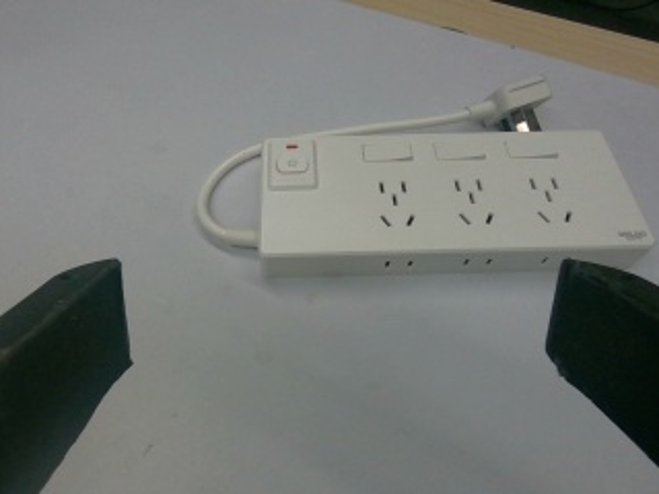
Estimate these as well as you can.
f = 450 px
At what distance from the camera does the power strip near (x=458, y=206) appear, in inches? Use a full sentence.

The power strip near (x=458, y=206) is at a depth of 9.9 inches.

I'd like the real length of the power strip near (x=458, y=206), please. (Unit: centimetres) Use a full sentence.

Based on the photo, the length of the power strip near (x=458, y=206) is estimated at 25.1 centimetres.

